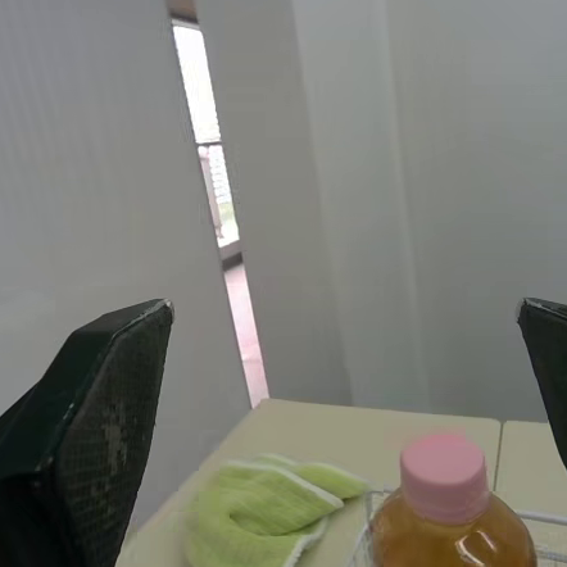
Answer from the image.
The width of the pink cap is 0.029 meters.
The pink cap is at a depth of 0.178 meters.
